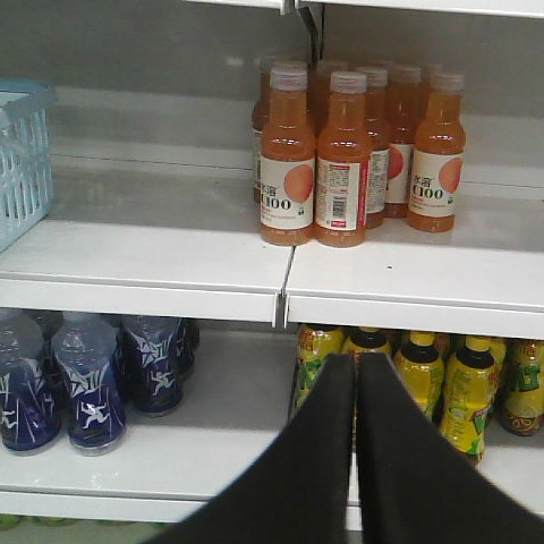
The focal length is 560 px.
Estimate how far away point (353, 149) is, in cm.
62.9
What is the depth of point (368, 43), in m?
0.801
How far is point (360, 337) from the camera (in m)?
0.722
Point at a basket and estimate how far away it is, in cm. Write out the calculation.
Position in the image: (22, 163)
Edge pixels: (24, 82), (24, 232)
Span in pixels = 232 - 82 = 150 px
Real span ~ 17.6 cm
Distance = focal length * real span / span in pixels = 560 * 17.6 / 150 = 65.7 cm
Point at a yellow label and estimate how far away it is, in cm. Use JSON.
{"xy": [422, 379], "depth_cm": 70.0}
